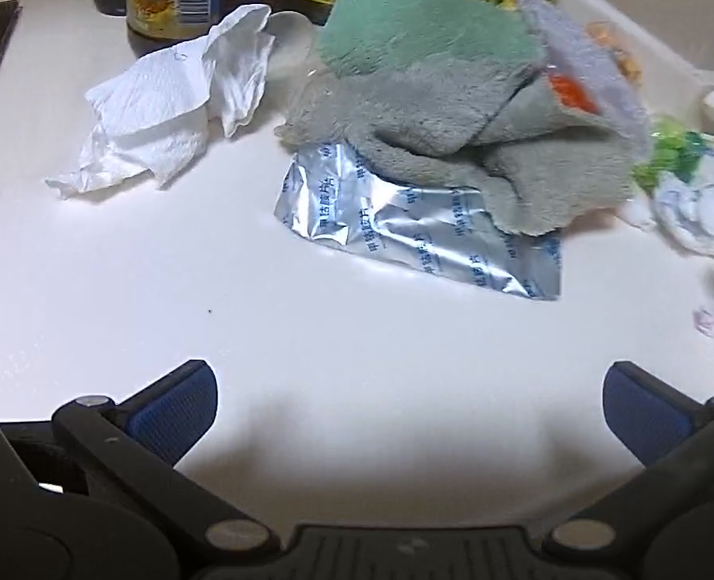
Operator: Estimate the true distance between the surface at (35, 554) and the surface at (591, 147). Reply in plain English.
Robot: Measured point to point, the surface at (35, 554) and the surface at (591, 147) are 265 millimetres apart.
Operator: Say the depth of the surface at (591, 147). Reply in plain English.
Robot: The image puts the surface at (591, 147) at a depth of 255 millimetres.
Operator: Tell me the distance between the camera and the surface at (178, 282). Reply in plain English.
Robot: Along the camera's viewing axis, the surface at (178, 282) is 251 millimetres out.
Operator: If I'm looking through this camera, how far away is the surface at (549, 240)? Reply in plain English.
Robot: The z-distance from the camera to the surface at (549, 240) is 278 millimetres.
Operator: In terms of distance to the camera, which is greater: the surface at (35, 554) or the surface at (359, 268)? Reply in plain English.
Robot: Of the pair the surface at (35, 554) and the surface at (359, 268), the one farther out is the surface at (359, 268).
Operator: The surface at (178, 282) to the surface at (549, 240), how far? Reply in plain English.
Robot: In the real scene, the surface at (178, 282) and the surface at (549, 240) are separated by 176 millimetres, point to point.
